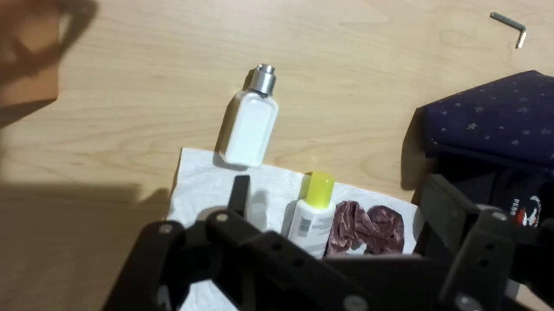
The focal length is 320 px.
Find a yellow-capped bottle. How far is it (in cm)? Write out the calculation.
Location: (314, 216)
Endpoints: (295, 207), (333, 218)
Apparent span = √((333 - 295)² + (218 - 207)²) = 40 px
Actual span ≈ 3.6 cm
Depth = focal length × actual span / apparent span = 320 × 3.6 / 40 = 28.8 cm
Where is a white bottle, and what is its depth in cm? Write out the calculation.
Location: (253, 125)
Endpoints: (235, 165), (266, 64)
Apparent span = √((266 - 235)² + (165 - 64)²) = 106 px
Actual span ≈ 8.2 cm
Depth = focal length × actual span / apparent span = 320 × 8.2 / 106 = 24.8 cm
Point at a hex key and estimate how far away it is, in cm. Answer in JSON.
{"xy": [510, 22], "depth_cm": 33.8}
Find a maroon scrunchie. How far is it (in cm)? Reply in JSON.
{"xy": [368, 226], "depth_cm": 31.1}
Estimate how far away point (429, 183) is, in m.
0.154
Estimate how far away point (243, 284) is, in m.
0.098
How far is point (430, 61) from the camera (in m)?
0.315
